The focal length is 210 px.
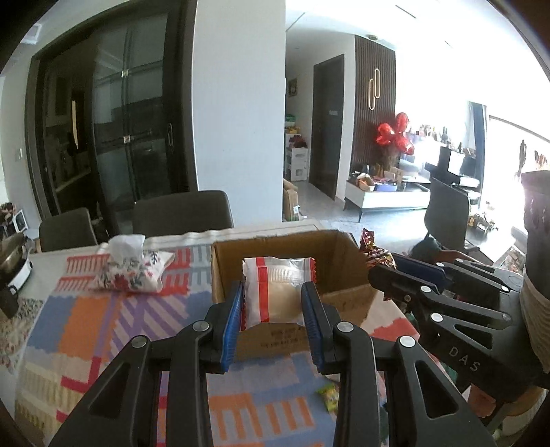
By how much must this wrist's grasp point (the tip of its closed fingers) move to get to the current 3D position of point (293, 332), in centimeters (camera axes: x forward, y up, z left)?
(14.4, -10.5, -2.9)

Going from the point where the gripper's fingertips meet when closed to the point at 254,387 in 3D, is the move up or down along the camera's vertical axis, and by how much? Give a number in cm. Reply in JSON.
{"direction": "down", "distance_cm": 20.2}

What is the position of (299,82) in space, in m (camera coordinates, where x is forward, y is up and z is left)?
(3.246, 2.867, -0.523)

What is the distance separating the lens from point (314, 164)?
3.433 metres

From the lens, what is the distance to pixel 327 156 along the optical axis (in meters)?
3.007

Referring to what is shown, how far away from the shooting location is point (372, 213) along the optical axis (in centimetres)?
251.6

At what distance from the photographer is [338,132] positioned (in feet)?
8.346

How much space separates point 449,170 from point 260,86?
125.05 inches

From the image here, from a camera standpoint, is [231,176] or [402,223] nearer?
[231,176]

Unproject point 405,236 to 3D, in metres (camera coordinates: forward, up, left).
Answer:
(2.089, -0.026, -1.536)

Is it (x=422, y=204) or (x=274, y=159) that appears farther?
(x=422, y=204)

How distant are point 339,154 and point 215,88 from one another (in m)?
2.039

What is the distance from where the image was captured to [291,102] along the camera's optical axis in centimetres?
376.6

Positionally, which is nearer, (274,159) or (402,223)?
(274,159)

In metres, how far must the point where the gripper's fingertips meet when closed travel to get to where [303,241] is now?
0.250

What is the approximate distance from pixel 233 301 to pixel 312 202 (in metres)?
2.824

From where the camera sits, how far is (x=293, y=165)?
353.6cm

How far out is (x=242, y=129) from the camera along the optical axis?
1.218m

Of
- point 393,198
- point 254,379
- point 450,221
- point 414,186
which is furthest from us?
point 414,186

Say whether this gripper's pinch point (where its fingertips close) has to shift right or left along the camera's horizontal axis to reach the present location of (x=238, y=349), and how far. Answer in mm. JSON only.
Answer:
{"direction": "left", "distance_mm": 49}

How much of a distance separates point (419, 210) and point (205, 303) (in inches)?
131.91

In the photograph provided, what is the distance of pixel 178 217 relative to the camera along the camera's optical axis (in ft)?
2.234

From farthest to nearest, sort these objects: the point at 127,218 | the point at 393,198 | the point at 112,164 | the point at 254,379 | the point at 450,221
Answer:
the point at 393,198 > the point at 127,218 > the point at 112,164 > the point at 450,221 > the point at 254,379

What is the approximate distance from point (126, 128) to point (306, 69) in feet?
10.724

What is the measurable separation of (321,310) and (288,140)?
12.993ft

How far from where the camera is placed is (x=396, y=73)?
5.871 feet

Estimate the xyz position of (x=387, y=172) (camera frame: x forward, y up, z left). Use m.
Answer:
(2.293, 0.766, -1.450)
